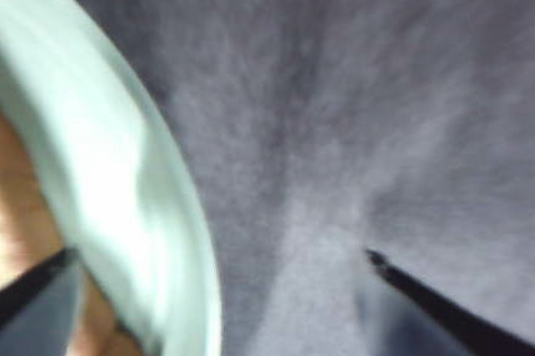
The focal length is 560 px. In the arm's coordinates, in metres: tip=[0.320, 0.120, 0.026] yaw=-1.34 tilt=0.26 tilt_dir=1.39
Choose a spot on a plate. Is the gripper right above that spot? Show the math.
Plate: pixel (118, 187)
Where the gripper would land: (221, 253)
Error right in the picture ~ -0.032 m
Error up in the picture ~ 0.009 m
Picture right, in the arm's axes = (cos(yaw), sin(yaw)) = (cos(-1.34), sin(-1.34)) = (0.229, -0.973)
Picture up, in the arm's axes = (-sin(yaw), cos(yaw)) = (0.973, 0.229)
Move = error right * picture right + error up * picture up = -0.032 * (0.229, -0.973) + 0.009 * (0.973, 0.229) = (0.001, 0.033) m
Target = tip + move = (0.320, 0.120) + (0.001, 0.033) = (0.321, 0.153) m
Distance to move = sqrt(0.001**2 + 0.033**2) = 0.033 m
Lined up (within 0.02 m)? 0.033 >= 0.02, so no
